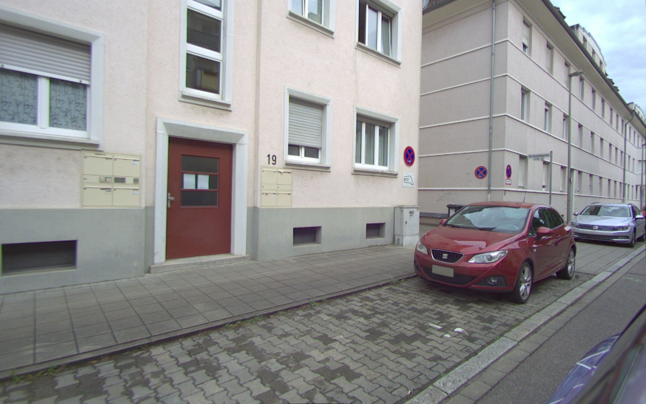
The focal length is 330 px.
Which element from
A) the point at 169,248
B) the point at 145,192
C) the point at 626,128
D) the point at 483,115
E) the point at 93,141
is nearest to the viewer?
the point at 93,141

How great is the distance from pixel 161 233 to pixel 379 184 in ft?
18.5

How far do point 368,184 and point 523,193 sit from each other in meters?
10.3

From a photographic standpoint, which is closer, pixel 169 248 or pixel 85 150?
pixel 85 150

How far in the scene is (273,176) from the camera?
6.96m

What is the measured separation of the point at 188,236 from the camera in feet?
20.2

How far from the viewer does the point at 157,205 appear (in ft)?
18.3

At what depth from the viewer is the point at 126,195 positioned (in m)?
5.20

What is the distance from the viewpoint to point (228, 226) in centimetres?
668

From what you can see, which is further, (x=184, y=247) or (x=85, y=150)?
(x=184, y=247)

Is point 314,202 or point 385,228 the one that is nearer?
point 314,202

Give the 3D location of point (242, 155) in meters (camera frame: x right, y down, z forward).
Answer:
(-1.51, -0.82, 6.63)

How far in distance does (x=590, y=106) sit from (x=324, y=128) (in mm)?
24630

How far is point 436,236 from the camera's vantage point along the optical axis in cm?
534

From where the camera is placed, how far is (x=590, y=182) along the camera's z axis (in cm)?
2368

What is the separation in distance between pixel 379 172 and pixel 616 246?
8276mm

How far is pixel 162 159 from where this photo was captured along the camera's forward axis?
564cm

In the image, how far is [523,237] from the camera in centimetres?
496

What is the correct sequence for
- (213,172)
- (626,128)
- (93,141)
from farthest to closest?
(626,128) → (213,172) → (93,141)

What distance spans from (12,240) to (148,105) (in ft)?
8.54

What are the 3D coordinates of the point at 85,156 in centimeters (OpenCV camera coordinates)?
(-340, -59, 488)

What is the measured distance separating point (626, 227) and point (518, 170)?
4.46 metres

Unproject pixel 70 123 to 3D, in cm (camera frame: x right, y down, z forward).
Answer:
(-369, -107, 495)
